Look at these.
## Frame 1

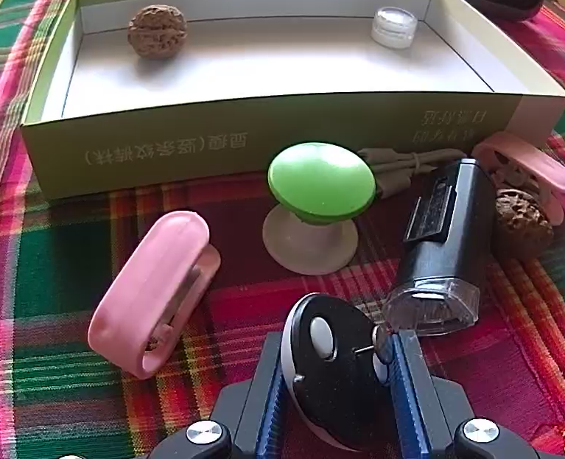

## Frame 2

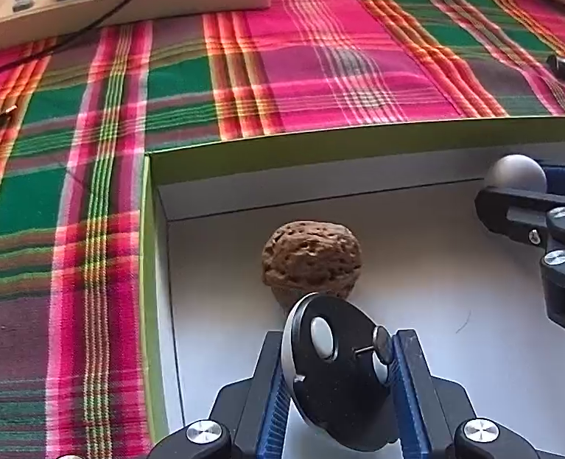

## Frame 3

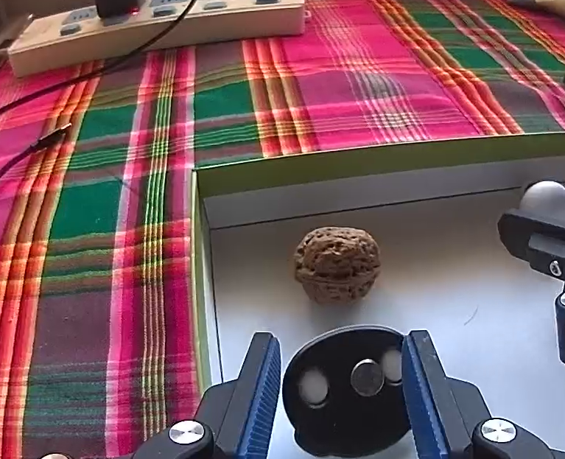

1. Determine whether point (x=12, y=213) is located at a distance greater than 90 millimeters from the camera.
Yes.
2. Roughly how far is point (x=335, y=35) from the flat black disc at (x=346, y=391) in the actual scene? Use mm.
296 millimeters.
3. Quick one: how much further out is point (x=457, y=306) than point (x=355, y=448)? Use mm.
45 millimeters.
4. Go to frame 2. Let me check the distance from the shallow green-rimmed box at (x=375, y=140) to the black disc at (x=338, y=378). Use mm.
93 millimeters.
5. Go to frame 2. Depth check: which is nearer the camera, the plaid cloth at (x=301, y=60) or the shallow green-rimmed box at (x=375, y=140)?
The shallow green-rimmed box.
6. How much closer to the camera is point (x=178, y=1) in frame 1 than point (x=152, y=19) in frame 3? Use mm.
71 millimeters.
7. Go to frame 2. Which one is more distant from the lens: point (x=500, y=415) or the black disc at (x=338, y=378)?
Point (x=500, y=415).
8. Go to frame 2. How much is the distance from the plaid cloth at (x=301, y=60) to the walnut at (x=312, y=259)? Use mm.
161 millimeters.
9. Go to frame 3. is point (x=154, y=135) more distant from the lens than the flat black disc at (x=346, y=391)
Yes.
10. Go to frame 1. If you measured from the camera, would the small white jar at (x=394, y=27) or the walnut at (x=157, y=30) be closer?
The walnut.
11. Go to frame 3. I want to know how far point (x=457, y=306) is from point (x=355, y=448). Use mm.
75 millimeters.
